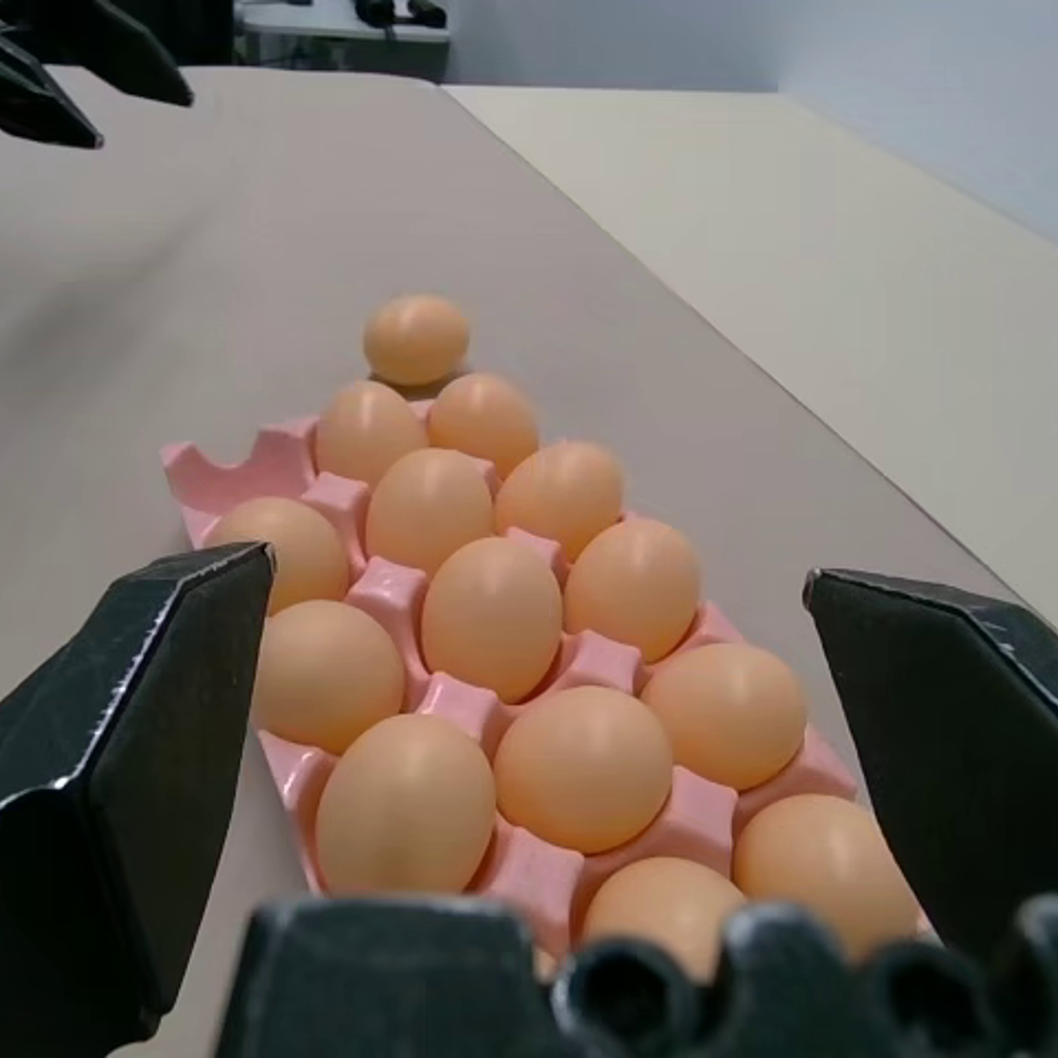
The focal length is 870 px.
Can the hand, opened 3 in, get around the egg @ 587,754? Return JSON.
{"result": true}
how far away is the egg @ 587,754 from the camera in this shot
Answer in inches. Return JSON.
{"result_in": 8}
